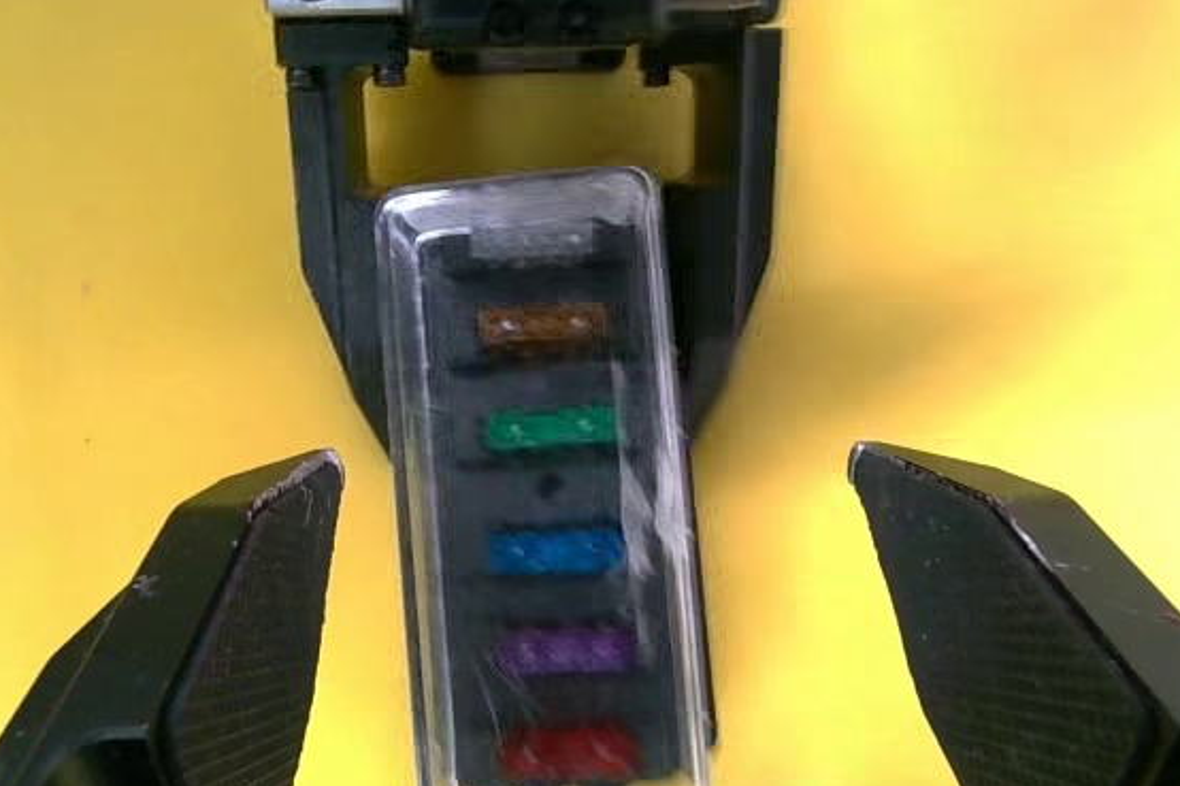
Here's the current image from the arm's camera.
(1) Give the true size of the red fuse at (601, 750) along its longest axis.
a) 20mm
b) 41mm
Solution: a)
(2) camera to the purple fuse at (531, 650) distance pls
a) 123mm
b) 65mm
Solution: a)
